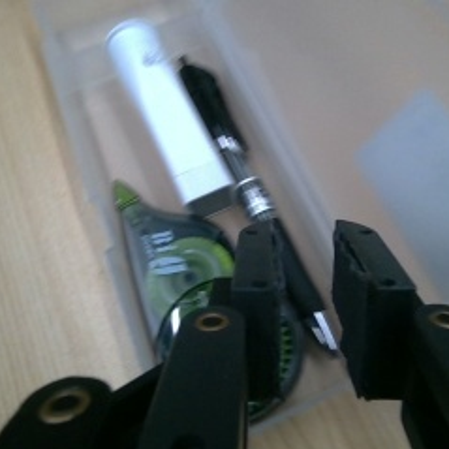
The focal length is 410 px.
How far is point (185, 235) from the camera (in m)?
0.134
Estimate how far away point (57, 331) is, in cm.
14.9
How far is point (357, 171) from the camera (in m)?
0.174
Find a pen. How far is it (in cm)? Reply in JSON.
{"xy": [200, 81], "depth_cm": 17.1}
